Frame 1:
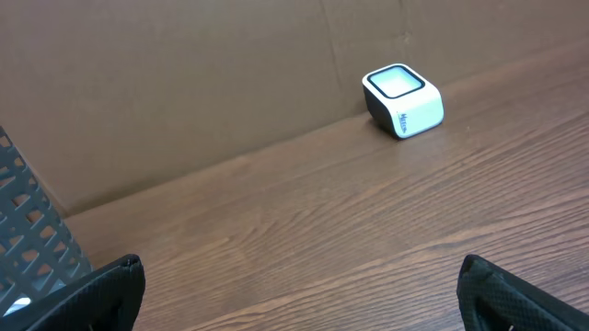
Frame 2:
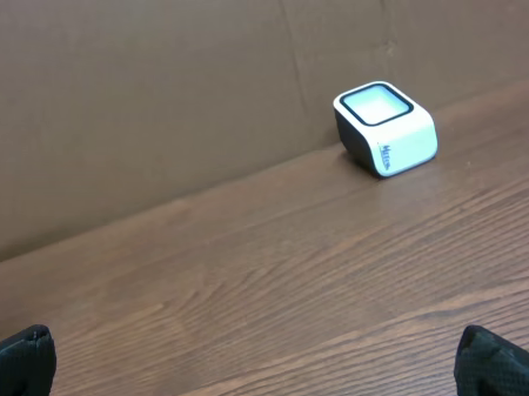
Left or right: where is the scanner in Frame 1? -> Right
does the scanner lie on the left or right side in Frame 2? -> Right
